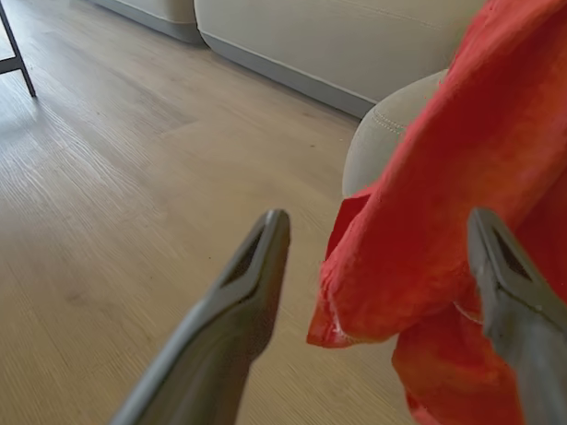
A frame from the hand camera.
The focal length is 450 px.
the surface at <339, 9> or the surface at <168, 61> nearer camera = The surface at <339, 9>.
the surface at <212, 259> or the surface at <21, 402> nearer camera = The surface at <21, 402>.
the surface at <37, 322> or the surface at <152, 116> nearer camera = The surface at <37, 322>.
the surface at <413, 234> camera range = 192 mm.
Euclidean the surface at <339, 9>–the surface at <37, 322> = 862 mm.
measured distance the surface at <152, 116> to the surface at <413, 234> = 1261 mm.
